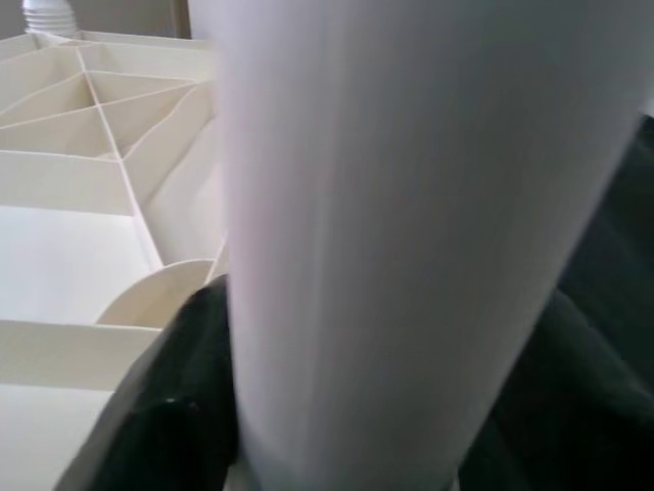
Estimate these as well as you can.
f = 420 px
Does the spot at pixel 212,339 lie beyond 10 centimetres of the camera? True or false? False.
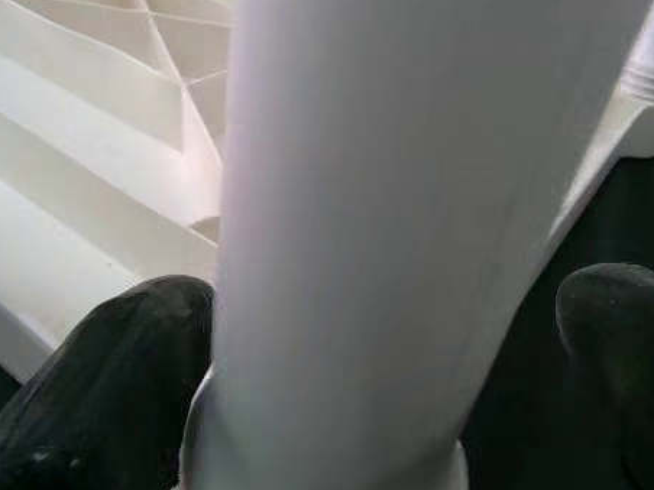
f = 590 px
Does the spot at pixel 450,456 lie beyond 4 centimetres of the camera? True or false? True.
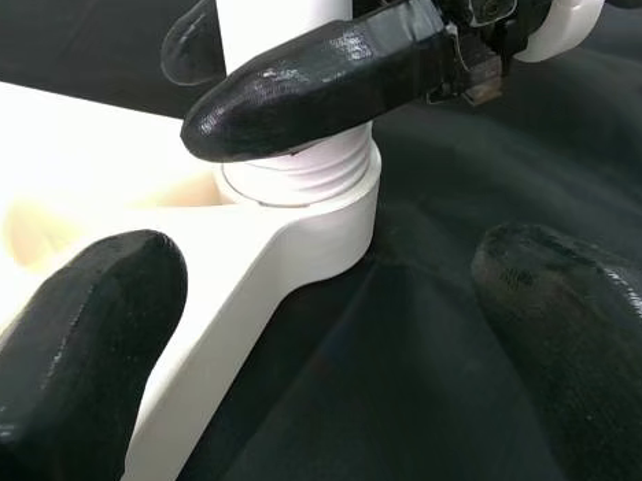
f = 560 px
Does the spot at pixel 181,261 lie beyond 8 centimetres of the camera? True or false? True.
